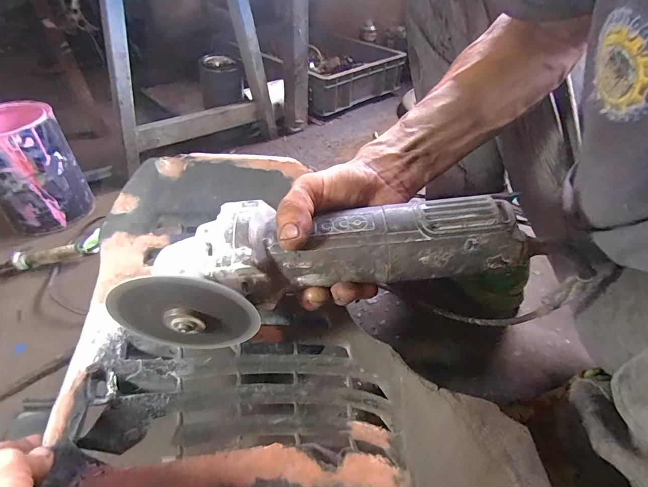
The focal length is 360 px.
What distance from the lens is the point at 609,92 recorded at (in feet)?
0.767

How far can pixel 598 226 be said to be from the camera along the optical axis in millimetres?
275

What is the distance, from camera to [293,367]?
352mm

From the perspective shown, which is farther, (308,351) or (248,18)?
(248,18)

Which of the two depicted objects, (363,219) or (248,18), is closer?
(363,219)

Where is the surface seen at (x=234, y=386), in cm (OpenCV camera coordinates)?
(-8.8, 14.0, 34.2)

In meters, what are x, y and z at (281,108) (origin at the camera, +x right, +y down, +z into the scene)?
(-0.124, -0.382, 1.040)

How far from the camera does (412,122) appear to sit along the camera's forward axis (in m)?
0.310

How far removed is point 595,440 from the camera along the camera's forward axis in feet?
0.699

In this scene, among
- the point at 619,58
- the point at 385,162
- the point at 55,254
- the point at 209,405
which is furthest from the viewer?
the point at 55,254

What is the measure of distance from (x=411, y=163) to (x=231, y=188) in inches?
6.55

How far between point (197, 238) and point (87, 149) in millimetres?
822

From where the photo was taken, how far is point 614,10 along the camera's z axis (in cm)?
21.8

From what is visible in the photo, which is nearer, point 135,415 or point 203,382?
point 135,415

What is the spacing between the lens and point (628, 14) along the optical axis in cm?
20.8

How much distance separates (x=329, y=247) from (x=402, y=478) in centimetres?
22.4

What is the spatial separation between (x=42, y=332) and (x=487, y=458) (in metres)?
0.595

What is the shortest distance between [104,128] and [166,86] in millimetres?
283

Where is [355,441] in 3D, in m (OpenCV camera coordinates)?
(0.031, 0.194, 0.344)

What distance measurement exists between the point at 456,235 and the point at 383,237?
4.7 centimetres

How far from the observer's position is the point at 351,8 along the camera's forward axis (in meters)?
1.173

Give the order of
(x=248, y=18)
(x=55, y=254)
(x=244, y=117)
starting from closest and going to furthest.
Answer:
(x=55, y=254), (x=248, y=18), (x=244, y=117)

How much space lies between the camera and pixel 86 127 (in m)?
0.989
